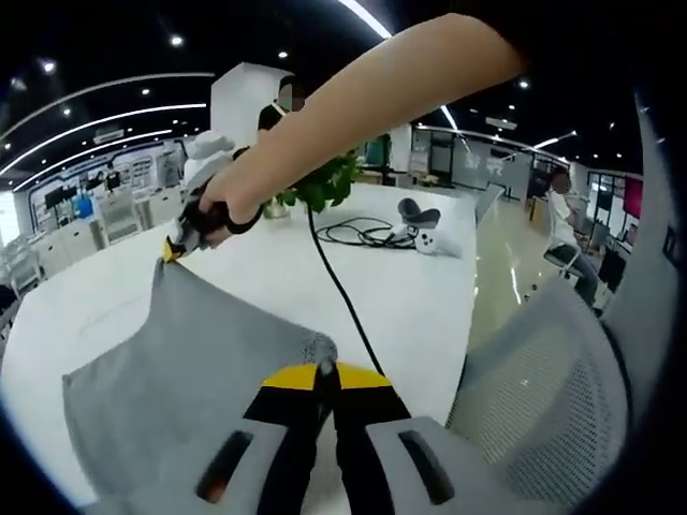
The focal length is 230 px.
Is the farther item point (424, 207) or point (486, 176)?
point (486, 176)

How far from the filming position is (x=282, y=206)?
83.9 centimetres

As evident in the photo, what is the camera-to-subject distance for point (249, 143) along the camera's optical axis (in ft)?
9.205

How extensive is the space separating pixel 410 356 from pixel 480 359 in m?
0.106

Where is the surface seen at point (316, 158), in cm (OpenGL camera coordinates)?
(-1.5, 7.8, -16.1)

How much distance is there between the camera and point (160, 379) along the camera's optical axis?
0.197 m

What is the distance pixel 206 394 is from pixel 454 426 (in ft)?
0.911

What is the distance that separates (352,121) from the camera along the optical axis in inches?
5.32

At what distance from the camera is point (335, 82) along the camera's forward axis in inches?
4.88

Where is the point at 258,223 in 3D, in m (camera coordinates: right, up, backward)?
(-0.283, 0.135, -0.789)

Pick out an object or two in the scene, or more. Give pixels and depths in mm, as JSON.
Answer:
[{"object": "white table", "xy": [419, 290], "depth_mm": 426}]

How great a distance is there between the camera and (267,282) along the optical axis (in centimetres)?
44.0

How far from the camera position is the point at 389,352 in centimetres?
28.9

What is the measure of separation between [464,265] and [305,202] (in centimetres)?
49.0

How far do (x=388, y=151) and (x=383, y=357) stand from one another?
189.4 centimetres

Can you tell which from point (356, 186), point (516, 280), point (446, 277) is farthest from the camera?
point (516, 280)

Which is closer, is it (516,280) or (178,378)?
(178,378)

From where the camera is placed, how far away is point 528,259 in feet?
7.495
